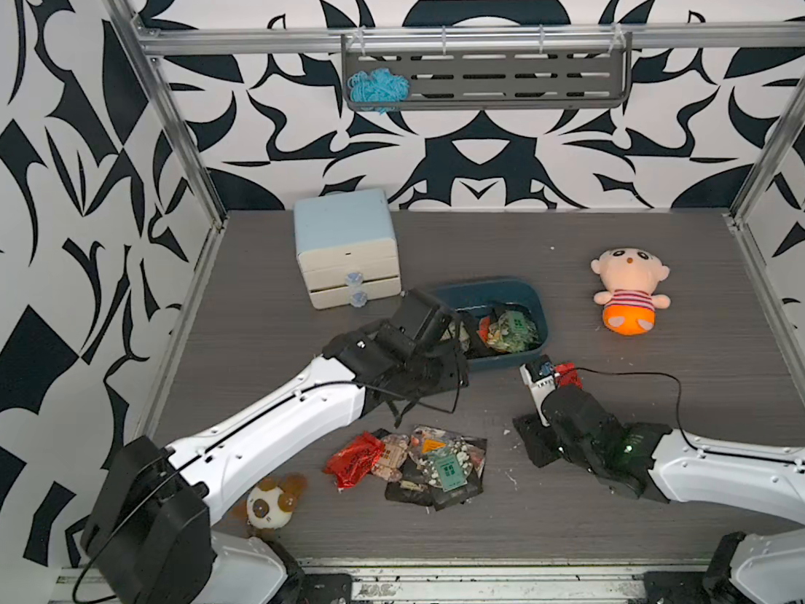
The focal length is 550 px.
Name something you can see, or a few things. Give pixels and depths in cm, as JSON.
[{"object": "blue crumpled item on shelf", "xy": [379, 87], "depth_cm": 92.0}, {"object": "small brown white plush dog", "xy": [266, 507], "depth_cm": 80.3}, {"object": "small blue cream drawer cabinet", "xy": [344, 241], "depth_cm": 96.7}, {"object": "plush doll orange pants", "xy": [632, 276], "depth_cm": 102.3}]
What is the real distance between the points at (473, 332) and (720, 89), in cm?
65.4
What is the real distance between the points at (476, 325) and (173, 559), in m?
0.662
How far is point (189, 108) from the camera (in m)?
1.056
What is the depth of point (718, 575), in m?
0.650
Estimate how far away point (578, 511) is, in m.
0.835
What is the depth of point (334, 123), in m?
1.092
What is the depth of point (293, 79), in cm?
101.3
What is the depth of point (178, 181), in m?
1.129
